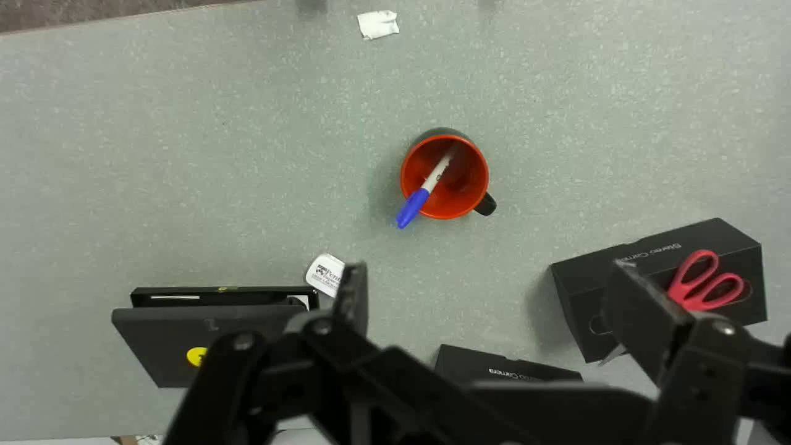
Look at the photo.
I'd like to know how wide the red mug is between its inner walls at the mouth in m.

Approx. 0.085 m

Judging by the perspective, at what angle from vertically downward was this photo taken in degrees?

Approx. 24 degrees

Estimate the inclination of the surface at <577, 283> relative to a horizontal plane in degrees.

Approx. 82 degrees

